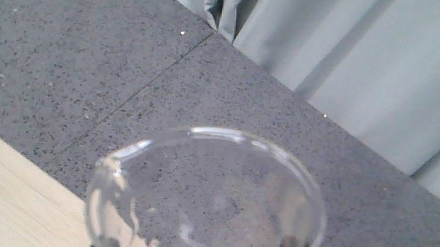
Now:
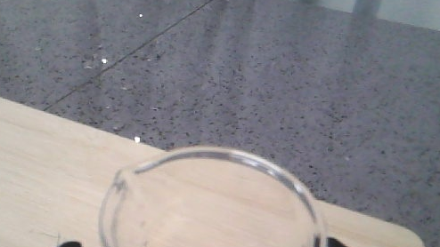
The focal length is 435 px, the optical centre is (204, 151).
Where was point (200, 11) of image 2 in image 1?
[183, 61]
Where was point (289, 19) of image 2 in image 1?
[246, 91]
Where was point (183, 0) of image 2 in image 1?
[173, 41]
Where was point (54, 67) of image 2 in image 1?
[62, 111]
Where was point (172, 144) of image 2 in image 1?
hidden
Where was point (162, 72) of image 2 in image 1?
[140, 135]
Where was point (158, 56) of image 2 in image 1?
[139, 114]
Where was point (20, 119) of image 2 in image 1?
[40, 186]
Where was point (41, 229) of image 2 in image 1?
out of view
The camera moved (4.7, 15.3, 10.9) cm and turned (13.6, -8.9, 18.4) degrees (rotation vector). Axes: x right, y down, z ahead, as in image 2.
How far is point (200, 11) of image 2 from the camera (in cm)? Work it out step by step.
Same point in image 1: (183, 61)
Lens distortion: small
Corrected for the turn = (183, 61) rotated by (-13.6, 8.9, -18.4) degrees = (239, 164)
Parallax in y = 164 - 11 = 153 px
Pixels from centre = 164 - 151 = 13 px
Depth = (focal length · move down - pixels from centre · move ahead) / parallax = (435 · 15.3 - 13 · 10.9) / 153 = (6655.5 - 141.7) / 153 = 6513.8 / 153 = 42.6 cm
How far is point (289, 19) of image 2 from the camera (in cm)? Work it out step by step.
Same point in image 1: (246, 91)
Lens distortion: small
Corrected for the turn = (246, 91) rotated by (-13.6, 8.9, -18.4) degrees = (309, 172)
Parallax in y = 172 - 19 = 153 px
Pixels from centre = 172 - 151 = 21 px
Depth = (focal length · move down - pixels from centre · move ahead) / parallax = (435 · 15.3 - 21 · 10.9) / 153 = (6655.5 - 228.9) / 153 = 6426.6 / 153 = 42.0 cm
